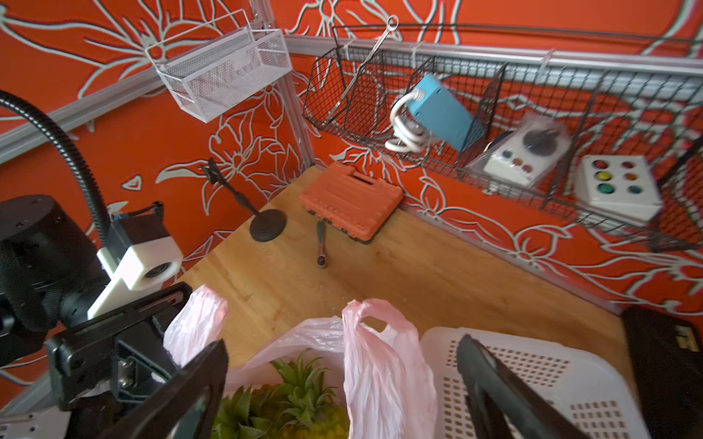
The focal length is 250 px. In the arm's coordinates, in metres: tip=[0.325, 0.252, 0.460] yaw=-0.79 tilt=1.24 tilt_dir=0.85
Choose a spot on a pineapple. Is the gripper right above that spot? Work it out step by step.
Pineapple: pixel (320, 421)
Where the gripper would land: (373, 408)
Gap right in the picture ≈ -0.095 m
Gap up in the picture ≈ 0.017 m (as if seen from straight overhead; perspective puts the point's pixel below the landing spot)
Picture right, in the arm's axes = (cos(yaw), sin(yaw)) = (cos(-0.79), sin(-0.79)) = (0.704, -0.710)
Picture up, in the arm's axes = (-sin(yaw), cos(yaw)) = (0.710, 0.704)
Move = gap right * picture right + gap up * picture up = -0.095 * (0.704, -0.710) + 0.017 * (0.710, 0.704) = (-0.055, 0.079) m
Goal = tip + move = (0.325, 0.252) + (-0.055, 0.079) = (0.270, 0.331) m
Distance to move = sqrt((-0.055)^2 + 0.079^2) = 0.096 m
Lined up (within 0.02 m)? 0.096 >= 0.02, so no
